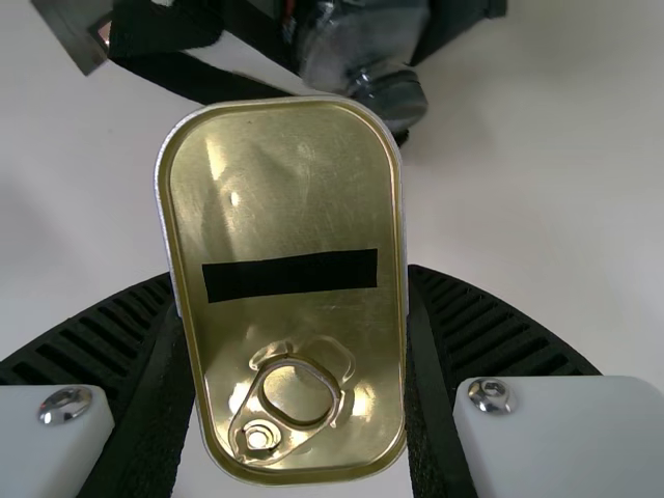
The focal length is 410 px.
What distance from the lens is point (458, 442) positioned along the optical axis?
0.204 ft

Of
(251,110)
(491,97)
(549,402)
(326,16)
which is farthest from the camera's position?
(491,97)

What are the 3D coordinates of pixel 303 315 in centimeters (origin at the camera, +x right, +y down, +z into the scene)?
(-0.7, 1.6, 9.9)

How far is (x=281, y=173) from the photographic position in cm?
9.3

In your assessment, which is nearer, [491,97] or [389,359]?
[389,359]

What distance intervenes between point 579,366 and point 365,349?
0.046 metres

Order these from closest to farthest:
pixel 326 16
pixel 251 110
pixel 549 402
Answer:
pixel 549 402 < pixel 251 110 < pixel 326 16

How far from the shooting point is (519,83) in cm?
24.7

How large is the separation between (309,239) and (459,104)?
0.193 metres

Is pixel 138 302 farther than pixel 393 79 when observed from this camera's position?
No

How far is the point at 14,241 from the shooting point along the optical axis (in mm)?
253

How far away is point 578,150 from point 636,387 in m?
0.228

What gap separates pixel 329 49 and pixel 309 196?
0.399ft

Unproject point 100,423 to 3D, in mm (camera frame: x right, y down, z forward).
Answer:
(-37, 28, 64)

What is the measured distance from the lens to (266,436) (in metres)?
0.102

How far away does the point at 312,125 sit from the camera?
3.58 inches

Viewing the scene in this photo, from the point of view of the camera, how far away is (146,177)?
0.251 meters

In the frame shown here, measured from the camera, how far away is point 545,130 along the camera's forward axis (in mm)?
248

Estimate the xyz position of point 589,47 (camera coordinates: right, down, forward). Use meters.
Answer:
(0.156, -0.122, 0.245)

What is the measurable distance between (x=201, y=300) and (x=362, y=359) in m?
0.042

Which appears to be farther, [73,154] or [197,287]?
[73,154]

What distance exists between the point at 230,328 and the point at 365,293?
0.034 meters

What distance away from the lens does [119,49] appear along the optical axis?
209 mm
